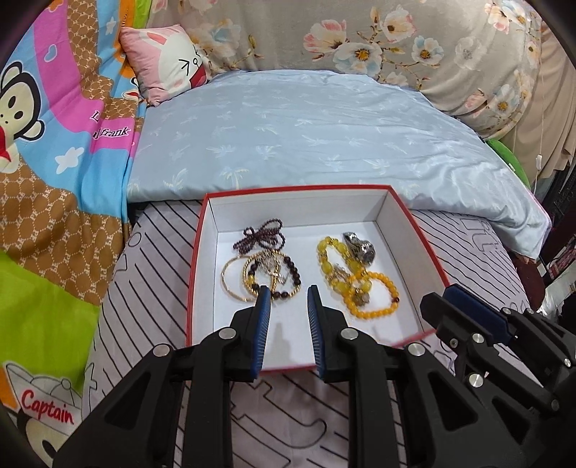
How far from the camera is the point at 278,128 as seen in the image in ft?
1.330

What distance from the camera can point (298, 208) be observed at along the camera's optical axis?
0.875 feet

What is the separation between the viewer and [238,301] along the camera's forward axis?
21.9 centimetres

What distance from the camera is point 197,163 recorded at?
1.030ft

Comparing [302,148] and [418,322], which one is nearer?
[418,322]

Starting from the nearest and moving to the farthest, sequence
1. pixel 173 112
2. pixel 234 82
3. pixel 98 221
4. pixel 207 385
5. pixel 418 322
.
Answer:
pixel 207 385 → pixel 418 322 → pixel 98 221 → pixel 173 112 → pixel 234 82

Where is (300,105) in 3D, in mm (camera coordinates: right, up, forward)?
(33, 340, 517)

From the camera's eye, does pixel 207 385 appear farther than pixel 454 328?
No

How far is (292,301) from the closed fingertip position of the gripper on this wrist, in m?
0.099

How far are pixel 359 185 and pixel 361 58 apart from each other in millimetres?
886

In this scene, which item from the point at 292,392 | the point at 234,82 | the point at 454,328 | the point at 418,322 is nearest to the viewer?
the point at 454,328

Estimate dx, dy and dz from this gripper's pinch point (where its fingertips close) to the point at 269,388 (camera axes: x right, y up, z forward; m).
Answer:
(-0.017, -0.104, 0.033)

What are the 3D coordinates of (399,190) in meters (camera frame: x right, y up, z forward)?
(0.168, 0.065, 0.301)

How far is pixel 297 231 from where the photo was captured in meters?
0.284

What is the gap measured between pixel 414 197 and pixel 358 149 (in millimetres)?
138

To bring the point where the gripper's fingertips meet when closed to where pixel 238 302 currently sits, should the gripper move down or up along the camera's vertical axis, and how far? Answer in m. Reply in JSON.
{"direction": "down", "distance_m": 0.037}

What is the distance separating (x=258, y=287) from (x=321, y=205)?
12.4 cm

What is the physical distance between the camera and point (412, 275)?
0.225 metres

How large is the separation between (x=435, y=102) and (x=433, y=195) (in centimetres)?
89.8

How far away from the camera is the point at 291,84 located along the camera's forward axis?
67.6 cm

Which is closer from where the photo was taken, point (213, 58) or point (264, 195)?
point (264, 195)

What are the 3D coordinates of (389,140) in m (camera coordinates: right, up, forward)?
(0.223, 0.205, 0.420)

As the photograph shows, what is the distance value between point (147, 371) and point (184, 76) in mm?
874

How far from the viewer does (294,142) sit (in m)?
0.369

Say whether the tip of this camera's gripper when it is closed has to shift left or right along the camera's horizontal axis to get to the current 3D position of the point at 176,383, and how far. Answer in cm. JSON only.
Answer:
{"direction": "left", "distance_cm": 4.0}

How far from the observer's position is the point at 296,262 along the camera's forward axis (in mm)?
254

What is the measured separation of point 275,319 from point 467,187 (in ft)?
1.486
